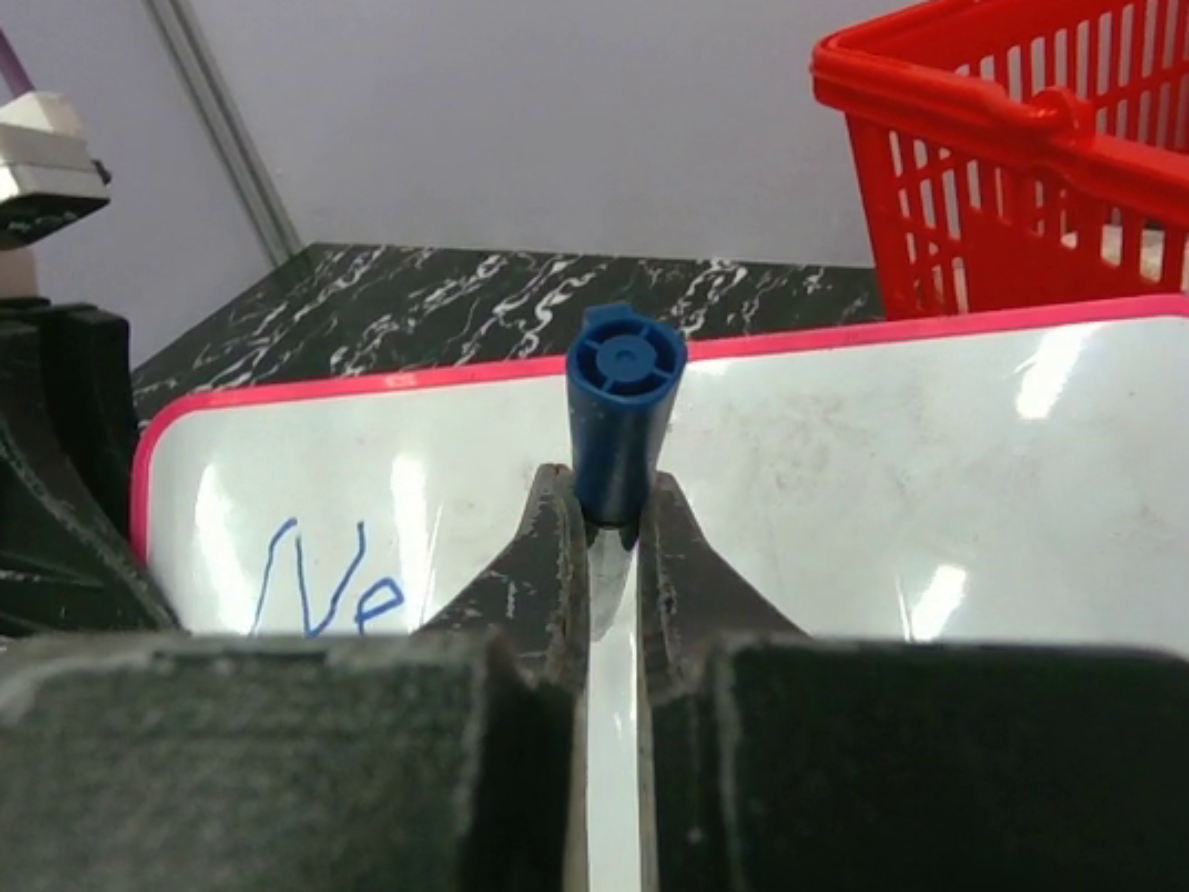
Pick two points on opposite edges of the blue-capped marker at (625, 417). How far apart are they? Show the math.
True size ≈ 1.1 cm
Endpoints: (568, 402), (664, 428)
Size in the image = sqrt((664 - 568)^2 + (428 - 402)^2) = 99 px
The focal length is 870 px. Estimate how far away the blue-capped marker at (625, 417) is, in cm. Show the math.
Distance from the camera = focal length * true size / size in the image = 870 * 1.1 / 99 = 9.7 cm
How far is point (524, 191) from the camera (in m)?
0.807
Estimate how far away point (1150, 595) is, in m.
0.216
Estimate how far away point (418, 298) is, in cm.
81.4
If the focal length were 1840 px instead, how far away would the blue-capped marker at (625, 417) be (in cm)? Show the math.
Distance from the camera = focal length * true size / size in the image = 1840 * 1.1 / 99 = 20.4 cm
